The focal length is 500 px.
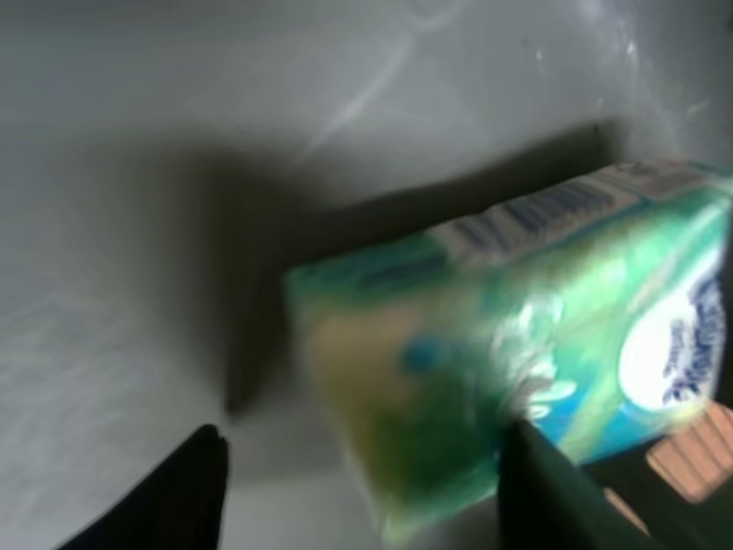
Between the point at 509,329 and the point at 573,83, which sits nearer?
the point at 509,329

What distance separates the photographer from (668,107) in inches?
3.84

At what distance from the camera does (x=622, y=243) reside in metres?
0.07

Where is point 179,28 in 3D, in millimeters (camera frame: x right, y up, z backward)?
(-29, 39, -76)

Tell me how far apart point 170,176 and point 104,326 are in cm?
3.1

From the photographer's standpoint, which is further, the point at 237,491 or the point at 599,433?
the point at 237,491

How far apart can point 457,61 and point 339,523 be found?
0.349ft

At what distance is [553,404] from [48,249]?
0.292 ft

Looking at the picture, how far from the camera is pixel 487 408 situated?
76 mm

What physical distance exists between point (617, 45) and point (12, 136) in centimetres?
10.5

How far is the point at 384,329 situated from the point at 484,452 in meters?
0.03

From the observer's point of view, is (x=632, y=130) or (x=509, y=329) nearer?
(x=509, y=329)

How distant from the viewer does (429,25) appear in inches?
3.33

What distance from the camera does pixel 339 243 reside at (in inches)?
3.74

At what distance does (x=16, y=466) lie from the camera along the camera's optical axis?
0.10 meters

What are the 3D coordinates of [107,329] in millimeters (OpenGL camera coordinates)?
(-49, -10, -91)

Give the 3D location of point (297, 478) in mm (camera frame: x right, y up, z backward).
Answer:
(-16, -47, -113)

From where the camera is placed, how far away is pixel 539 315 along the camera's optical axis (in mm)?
73

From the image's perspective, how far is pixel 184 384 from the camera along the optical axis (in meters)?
0.10

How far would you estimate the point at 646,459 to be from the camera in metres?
0.11

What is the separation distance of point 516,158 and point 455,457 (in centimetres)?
5.6
